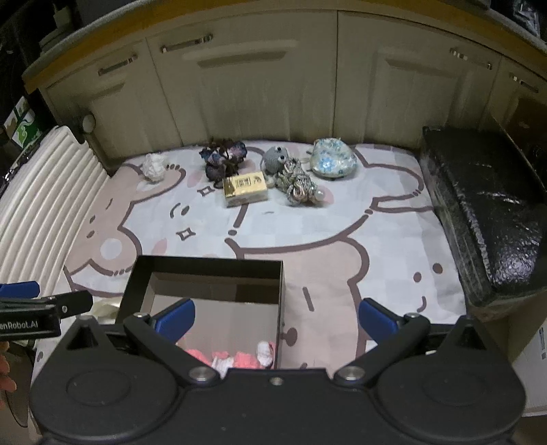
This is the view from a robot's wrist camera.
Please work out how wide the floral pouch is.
89mm
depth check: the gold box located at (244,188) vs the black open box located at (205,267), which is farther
the gold box
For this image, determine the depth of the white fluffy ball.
463mm
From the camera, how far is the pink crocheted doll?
238mm
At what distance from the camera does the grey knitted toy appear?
436mm
